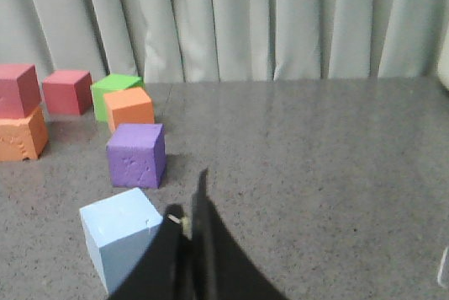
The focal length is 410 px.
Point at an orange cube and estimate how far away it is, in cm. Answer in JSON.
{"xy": [129, 105], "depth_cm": 58.3}
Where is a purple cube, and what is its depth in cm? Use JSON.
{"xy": [136, 147], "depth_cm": 48.5}
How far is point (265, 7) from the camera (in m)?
0.746
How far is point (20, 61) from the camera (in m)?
0.840
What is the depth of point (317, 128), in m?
0.622
